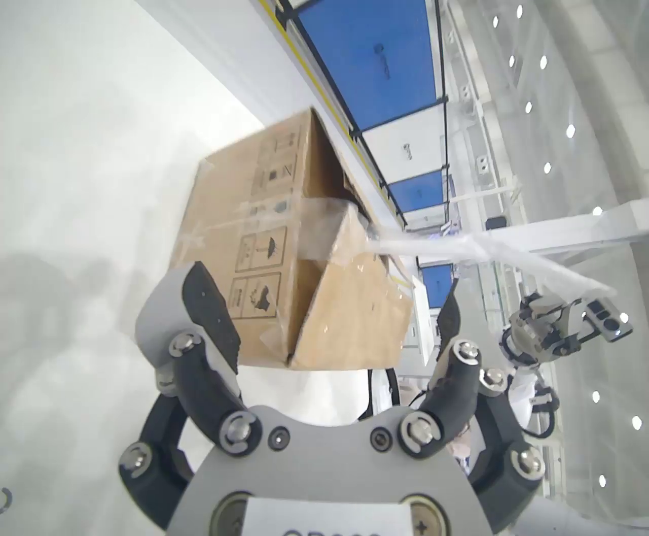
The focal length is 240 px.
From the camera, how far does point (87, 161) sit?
0.194 m

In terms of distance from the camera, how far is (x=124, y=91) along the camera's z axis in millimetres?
225

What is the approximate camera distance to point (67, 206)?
17.9 cm

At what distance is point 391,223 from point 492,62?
8013 mm

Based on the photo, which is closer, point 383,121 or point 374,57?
point 374,57

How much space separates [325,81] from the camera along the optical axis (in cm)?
237.6

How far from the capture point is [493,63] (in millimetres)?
7671

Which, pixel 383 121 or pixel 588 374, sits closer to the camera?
pixel 383 121

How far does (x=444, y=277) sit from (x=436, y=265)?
0.471 metres

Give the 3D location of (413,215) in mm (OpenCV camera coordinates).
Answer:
(1922, -1215, 5671)

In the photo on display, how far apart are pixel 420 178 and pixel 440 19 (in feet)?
8.056

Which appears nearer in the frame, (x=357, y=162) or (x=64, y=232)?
(x=64, y=232)

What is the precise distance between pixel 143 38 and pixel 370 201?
3.490 meters

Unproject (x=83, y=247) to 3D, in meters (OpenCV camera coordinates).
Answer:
(-0.203, -0.017, 0.186)

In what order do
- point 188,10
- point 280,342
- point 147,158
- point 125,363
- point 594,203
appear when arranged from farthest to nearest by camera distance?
point 594,203, point 188,10, point 147,158, point 125,363, point 280,342

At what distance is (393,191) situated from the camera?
4509 millimetres

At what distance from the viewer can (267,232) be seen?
20.3cm

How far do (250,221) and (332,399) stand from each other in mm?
465

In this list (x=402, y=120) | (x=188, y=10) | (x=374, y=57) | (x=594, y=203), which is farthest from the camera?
(x=594, y=203)

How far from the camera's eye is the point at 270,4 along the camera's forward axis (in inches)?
64.86

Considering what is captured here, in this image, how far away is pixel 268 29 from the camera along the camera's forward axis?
1.602 metres

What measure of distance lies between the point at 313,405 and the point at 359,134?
326.8 cm

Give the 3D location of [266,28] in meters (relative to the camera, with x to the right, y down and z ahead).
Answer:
(-0.456, -1.661, 1.580)
